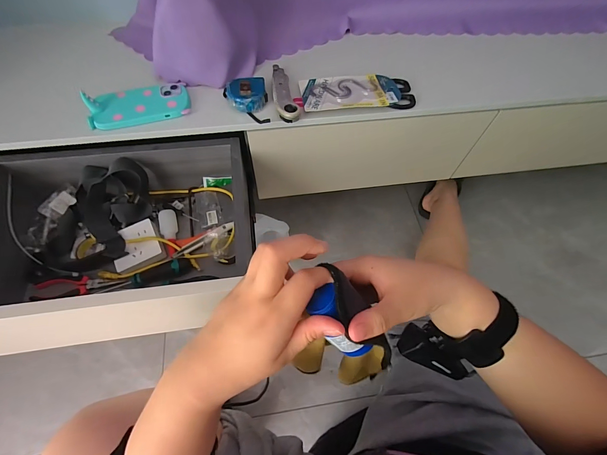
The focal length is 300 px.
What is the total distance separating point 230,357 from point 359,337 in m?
0.094

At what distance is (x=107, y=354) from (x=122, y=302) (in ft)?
0.543

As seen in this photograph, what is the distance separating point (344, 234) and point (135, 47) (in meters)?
0.724

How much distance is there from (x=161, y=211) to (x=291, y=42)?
1.474ft

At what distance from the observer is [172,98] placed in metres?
0.521

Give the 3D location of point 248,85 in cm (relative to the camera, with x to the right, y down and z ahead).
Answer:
(-9.6, -24.6, 51.4)

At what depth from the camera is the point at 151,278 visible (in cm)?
55.9

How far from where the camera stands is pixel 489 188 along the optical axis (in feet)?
4.001

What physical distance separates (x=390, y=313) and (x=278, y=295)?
0.292 ft

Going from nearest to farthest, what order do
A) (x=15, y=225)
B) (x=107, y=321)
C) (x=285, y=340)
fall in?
(x=285, y=340) < (x=15, y=225) < (x=107, y=321)

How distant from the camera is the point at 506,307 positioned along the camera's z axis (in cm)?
27.4

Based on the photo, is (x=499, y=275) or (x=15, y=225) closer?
(x=15, y=225)

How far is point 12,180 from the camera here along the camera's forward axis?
1.790ft

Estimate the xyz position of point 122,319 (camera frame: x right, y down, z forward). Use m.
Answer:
(-0.440, 0.225, 0.720)

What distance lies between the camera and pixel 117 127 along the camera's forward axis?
0.499m

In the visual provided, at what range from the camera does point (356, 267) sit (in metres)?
0.259

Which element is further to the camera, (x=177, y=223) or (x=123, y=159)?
(x=177, y=223)

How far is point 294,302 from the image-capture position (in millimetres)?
211

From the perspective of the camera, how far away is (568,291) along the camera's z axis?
0.872m

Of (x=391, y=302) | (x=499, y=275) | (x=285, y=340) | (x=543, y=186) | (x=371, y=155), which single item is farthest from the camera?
(x=543, y=186)

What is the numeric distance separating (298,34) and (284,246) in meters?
0.586

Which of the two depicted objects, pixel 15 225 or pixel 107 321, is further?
pixel 107 321

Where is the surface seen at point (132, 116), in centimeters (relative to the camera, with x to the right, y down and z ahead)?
(-28.9, -18.7, 50.0)
